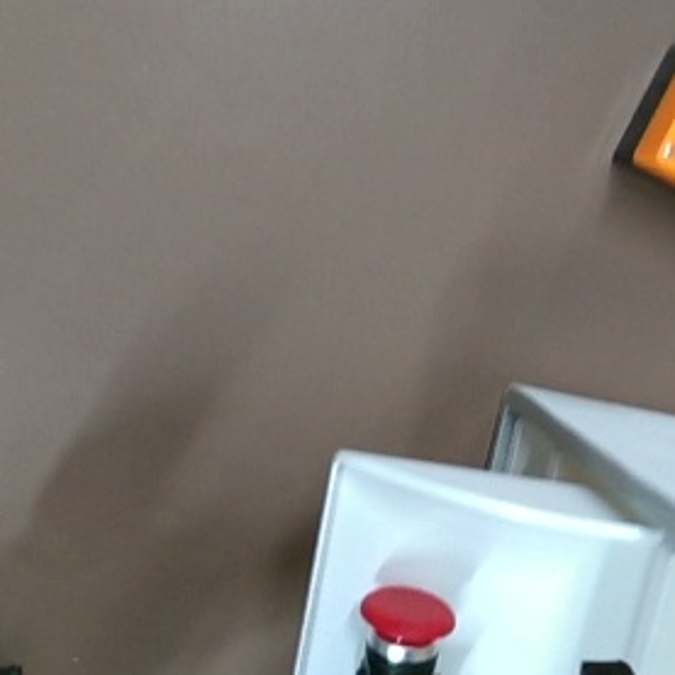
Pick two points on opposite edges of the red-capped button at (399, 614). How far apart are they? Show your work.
Real size ≈ 3.7 cm
Edges: (360, 609), (455, 622)
Size in pixels = √((455 - 360)² + (622 - 609)²) = 96 px
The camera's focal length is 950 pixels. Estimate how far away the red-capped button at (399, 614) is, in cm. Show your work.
Depth = focal length × real size / size in pixels = 950 × 3.7 / 96 = 36.6 cm
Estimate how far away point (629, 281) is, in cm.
53.5
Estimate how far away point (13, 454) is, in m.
0.521
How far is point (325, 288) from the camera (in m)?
0.520
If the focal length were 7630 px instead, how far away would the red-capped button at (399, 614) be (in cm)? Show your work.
Depth = focal length × real size / size in pixels = 7630 × 3.7 / 96 = 294.1 cm
